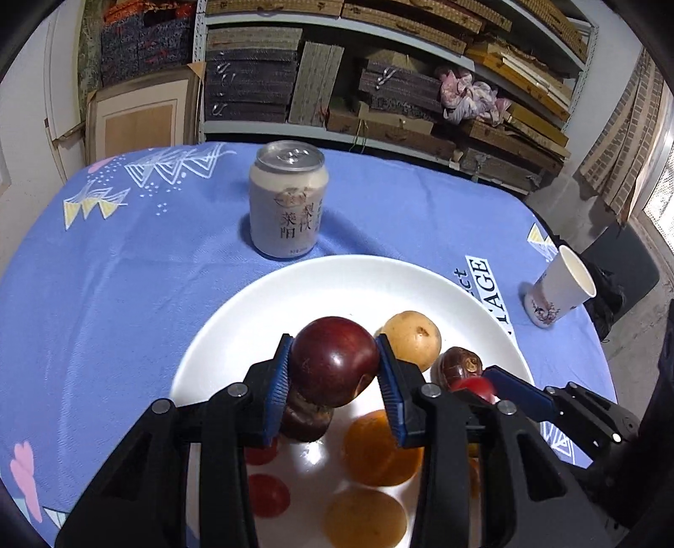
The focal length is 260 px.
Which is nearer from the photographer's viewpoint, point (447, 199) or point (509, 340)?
point (509, 340)

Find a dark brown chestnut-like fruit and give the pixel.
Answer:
[306,421]

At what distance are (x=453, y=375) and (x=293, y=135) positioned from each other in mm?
1138

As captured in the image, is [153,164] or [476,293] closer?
[476,293]

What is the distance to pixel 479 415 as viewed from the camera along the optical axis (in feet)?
0.218

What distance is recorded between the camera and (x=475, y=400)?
74 millimetres

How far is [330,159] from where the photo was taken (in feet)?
1.135

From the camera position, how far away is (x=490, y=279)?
0.880 ft

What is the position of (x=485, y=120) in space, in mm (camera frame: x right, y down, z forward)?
(675, -696, 844)

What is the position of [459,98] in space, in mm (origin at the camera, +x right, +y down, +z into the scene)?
(536, -755, 801)

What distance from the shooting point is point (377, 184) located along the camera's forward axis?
12.94 inches

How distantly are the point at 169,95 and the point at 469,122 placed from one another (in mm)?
1257

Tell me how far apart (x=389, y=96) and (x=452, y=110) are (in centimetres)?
27.5

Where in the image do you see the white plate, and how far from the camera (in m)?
[337,282], 0.192 m

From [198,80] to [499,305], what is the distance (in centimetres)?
117.1

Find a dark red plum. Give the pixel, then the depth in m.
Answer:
(335, 361), 0.091 m

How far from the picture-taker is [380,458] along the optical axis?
102 mm

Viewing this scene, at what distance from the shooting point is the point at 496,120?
2.720ft

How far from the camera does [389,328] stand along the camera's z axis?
164 millimetres

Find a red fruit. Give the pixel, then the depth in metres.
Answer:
(478, 385), 0.125 metres

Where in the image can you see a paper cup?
[560,286]

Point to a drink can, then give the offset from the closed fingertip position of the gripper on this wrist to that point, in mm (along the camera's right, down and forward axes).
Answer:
[287, 198], offset (-32, -92, 49)

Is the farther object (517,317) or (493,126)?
(493,126)
